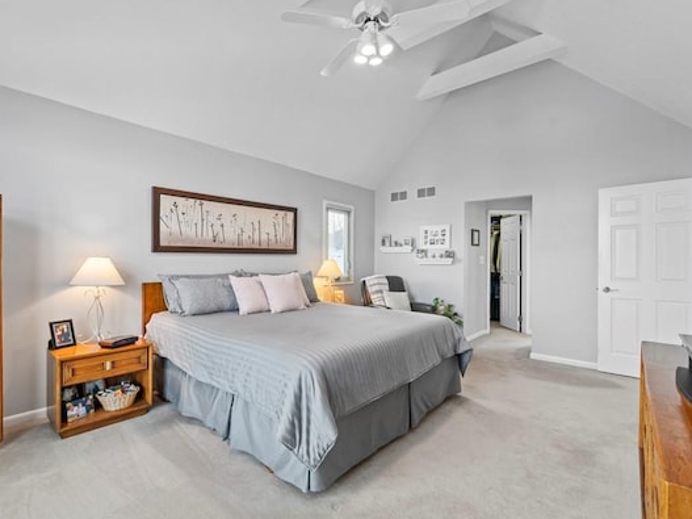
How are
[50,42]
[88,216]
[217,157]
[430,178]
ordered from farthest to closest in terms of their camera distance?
[430,178], [217,157], [88,216], [50,42]

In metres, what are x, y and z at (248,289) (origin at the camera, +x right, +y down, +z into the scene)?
(-0.93, 0.28, 3.22)

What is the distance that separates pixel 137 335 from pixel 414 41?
12.1ft

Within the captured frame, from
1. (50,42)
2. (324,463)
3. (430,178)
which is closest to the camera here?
(324,463)

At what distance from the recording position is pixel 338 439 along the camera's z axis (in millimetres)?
1905

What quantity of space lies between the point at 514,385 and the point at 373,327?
187 centimetres

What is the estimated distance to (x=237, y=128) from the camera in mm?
3618

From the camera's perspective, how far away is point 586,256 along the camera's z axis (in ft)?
13.9

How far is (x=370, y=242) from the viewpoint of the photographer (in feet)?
19.6

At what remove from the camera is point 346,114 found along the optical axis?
4.36 meters

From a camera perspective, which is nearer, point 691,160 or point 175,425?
point 175,425

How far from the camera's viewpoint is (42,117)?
249 centimetres

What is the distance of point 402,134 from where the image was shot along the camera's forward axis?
5294 millimetres

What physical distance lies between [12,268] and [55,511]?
5.65 feet

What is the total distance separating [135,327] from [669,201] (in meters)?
5.26

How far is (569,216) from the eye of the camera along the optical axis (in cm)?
436

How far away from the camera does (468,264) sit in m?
5.24

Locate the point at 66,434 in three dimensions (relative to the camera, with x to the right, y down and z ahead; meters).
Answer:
(-1.88, 1.17, 2.17)

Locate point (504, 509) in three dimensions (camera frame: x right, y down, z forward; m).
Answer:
(0.78, 1.23, 1.79)

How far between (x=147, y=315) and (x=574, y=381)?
4231mm

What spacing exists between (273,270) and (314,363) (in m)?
2.68

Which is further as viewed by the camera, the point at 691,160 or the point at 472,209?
the point at 472,209

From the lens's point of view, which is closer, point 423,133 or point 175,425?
point 175,425
